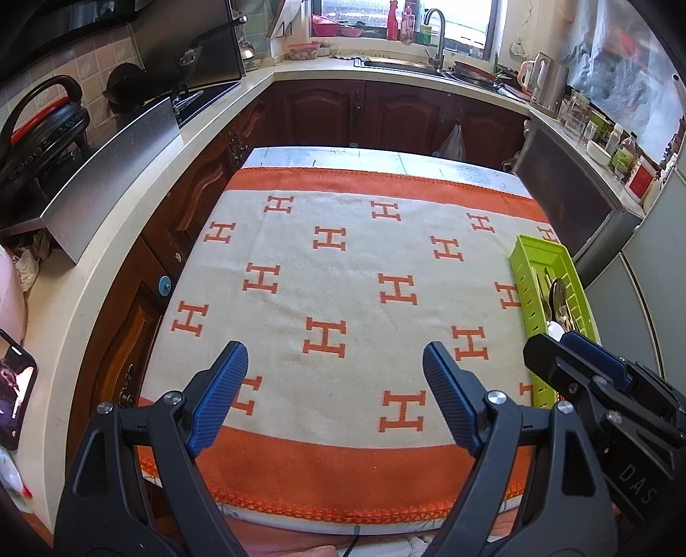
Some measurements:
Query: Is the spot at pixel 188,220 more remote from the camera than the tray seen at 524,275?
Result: Yep
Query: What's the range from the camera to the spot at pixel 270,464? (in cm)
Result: 20 cm
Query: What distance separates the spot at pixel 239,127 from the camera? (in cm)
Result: 62 cm
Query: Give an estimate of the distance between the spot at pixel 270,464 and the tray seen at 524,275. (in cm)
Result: 39 cm
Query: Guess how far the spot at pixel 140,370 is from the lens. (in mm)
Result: 315 mm
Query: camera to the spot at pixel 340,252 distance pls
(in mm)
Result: 357 mm
